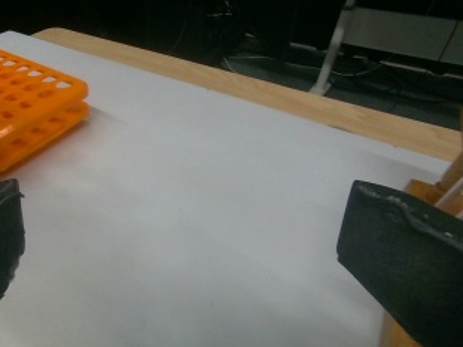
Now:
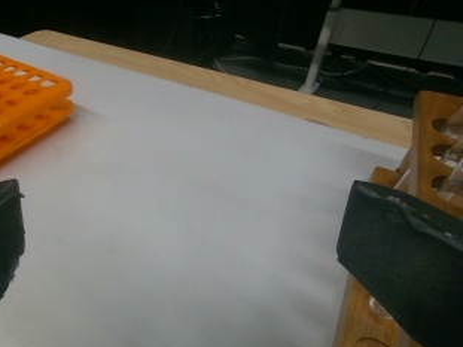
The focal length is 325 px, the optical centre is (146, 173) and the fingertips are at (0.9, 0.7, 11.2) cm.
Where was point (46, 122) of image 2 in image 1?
[61, 125]
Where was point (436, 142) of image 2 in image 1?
out of view
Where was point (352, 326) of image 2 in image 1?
out of view
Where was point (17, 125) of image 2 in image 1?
[31, 129]
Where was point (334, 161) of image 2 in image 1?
[362, 171]
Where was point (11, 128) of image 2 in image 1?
[25, 132]
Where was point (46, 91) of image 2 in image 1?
[62, 93]
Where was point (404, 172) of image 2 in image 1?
[447, 187]
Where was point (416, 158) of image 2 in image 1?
out of view
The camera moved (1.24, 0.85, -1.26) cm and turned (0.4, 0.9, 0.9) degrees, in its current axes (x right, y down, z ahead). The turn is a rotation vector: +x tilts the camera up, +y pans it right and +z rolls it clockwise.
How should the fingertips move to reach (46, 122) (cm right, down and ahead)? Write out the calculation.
In image 1: (61, 125)
Lens distortion: small
Without the rotation = (61, 125) rotated by (-0.4, -0.9, -0.9) degrees = (55, 129)
Disparity in x = 55 - 46 = 9 px, too small to triangulate
Depth ≈ 32.8 cm
Right of the camera = (x - centre x) × depth / focal length = (46 - 146) × 32.8 / 325 = -10.1 cm
Down from the camera = (y - centre y) × depth / focal length = (122 - 173) × 32.8 / 325 = -5.1 cm
Offset = (right, down, depth) - fingertips = (-10.1, -5.1, 32.8) - (0.9, 0.7, 11.2) = (-11.0, -5.8, 21.6) cm
If I closed now, would that point be between the fingertips? no
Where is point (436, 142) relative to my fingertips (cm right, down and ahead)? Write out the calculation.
In image 1: out of view, so can't triangulate
Depth ≈ 17.8 cm
Right of the camera ≈ 16.1 cm
Down from the camera ≈ -1.7 cm
Offset = (right, down, depth) - fingertips = (16.1, -1.7, 17.8) - (0.9, 0.7, 11.2) = (15.2, -2.4, 6.6) cm
If I closed now, would that point be between the fingertips? no
